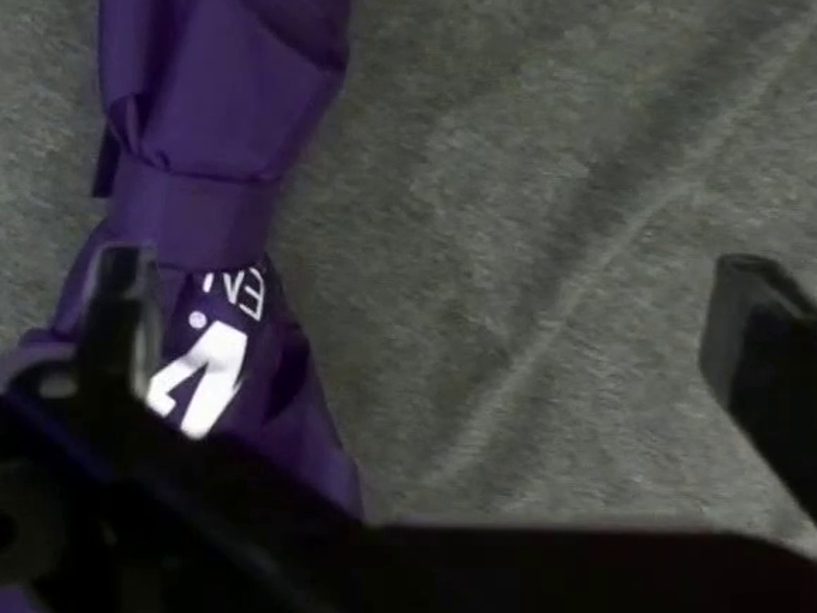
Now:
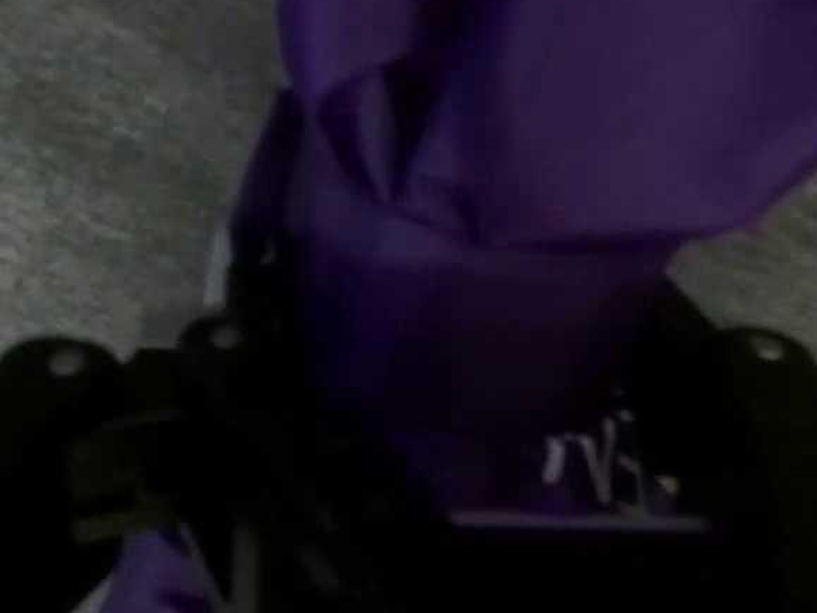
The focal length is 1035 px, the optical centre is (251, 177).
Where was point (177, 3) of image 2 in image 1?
[82, 82]
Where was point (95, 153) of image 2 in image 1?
[38, 159]
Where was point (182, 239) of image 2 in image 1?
[83, 207]
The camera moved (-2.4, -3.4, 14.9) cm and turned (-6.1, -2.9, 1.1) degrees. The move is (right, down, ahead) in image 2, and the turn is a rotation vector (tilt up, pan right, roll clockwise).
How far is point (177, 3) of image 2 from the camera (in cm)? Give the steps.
Same point in image 1: (82, 82)
Lens distortion: small
Corrected for the turn = (82, 82) rotated by (6.1, 2.9, -1.1) degrees = (130, -27)
Disparity in x = 130 - 177 = -47 px
Pixels from centre = 130 - 251 = -121 px
Depth = (focal length * move right - pixels from centre * move ahead) / disparity = (1035 * (-2.4) - (-121) * 14.9) / (-47) = (-2484 - (-1802.9)) / (-47) = -681.1 / (-47) = 14.5 cm
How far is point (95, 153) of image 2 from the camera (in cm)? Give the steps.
Same point in image 1: (38, 159)
Lens distortion: small
Corrected for the turn = (38, 159) rotated by (6.1, 2.9, -1.1) degrees = (89, 52)
Disparity in y = 52 - 153 = -101 px
Pixels from centre = 52 - 177 = -125 px
Depth = (focal length * move down - pixels from centre * move ahead) / disparity = (1035 * (-3.4) - (-125) * 14.9) / (-101) = (-3519 - (-1862.5)) / (-101) = -1656.5 / (-101) = 16.4 cm
